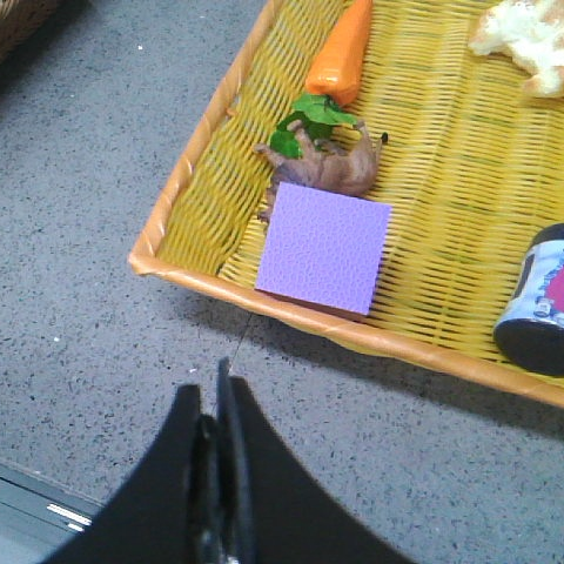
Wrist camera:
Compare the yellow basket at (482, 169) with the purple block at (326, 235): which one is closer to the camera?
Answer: purple block
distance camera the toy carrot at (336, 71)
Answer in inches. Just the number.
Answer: 16.8
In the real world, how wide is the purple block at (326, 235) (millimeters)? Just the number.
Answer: 59
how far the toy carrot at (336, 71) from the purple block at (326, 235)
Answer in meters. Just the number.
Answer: 0.181
